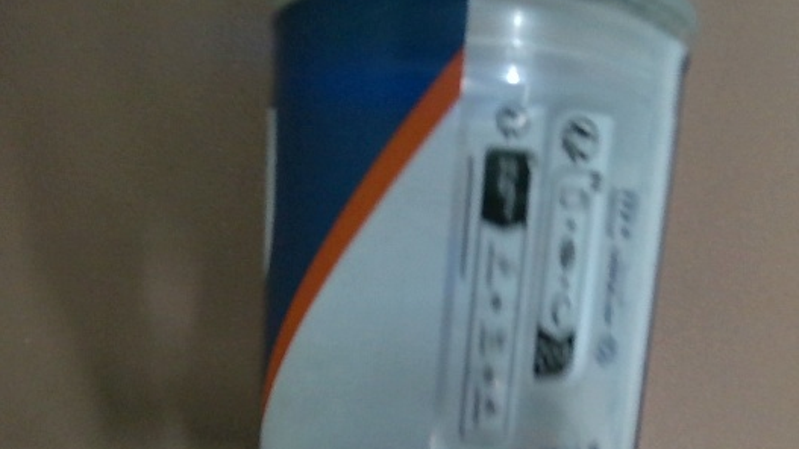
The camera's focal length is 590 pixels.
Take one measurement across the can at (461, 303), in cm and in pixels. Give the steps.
Real span ≈ 6.8 cm
Edges: (268, 297), (651, 309)
Span in the image = √((651 - 268)² + (309 - 297)²) = 383 px
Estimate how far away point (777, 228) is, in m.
0.167
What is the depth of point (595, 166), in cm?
8.7
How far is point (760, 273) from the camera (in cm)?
16.8
